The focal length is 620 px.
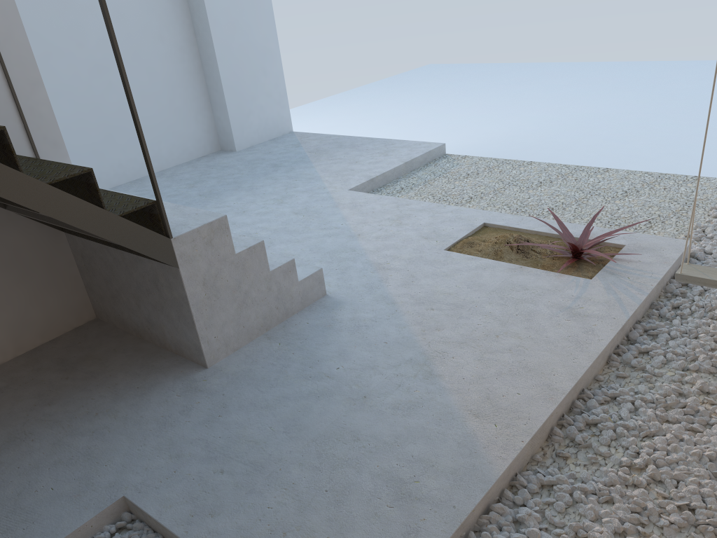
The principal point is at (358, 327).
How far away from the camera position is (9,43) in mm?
3186

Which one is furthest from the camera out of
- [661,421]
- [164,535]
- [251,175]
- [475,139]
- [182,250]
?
[475,139]

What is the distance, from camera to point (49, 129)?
11.3ft

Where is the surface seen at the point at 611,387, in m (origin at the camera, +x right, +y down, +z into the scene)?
(1.17, 0.28, 2.86)

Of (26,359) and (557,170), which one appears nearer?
(26,359)

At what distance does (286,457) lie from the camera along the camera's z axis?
2.57 m

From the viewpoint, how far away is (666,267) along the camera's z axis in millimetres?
3626

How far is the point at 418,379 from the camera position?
9.66 ft

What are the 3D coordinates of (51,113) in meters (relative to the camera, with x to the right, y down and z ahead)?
(-1.70, -1.18, 3.43)

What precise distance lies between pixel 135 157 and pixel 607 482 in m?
6.06

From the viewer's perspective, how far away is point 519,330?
3210mm

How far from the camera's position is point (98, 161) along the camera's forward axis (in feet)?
21.2

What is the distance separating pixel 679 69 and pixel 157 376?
1303cm

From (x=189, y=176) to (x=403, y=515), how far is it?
211 inches

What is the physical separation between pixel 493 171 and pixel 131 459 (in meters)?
4.50

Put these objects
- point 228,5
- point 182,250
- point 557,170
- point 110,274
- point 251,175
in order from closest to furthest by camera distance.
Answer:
point 182,250 → point 110,274 → point 557,170 → point 251,175 → point 228,5

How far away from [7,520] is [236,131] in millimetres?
5786

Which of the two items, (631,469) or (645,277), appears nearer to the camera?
(631,469)

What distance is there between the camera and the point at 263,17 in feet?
23.7

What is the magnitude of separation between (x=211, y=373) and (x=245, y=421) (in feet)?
1.62

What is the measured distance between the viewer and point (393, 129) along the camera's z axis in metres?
10.8

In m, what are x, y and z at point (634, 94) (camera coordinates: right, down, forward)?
(4.88, -4.13, 10.94)

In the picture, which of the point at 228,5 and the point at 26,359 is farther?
the point at 228,5
